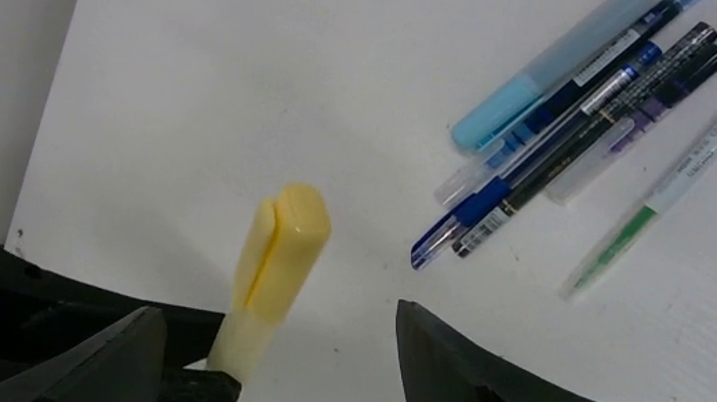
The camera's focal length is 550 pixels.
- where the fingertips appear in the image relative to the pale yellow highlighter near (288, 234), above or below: below
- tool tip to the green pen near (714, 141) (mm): 191
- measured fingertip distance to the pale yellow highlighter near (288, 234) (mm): 22
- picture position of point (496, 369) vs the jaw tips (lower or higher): lower
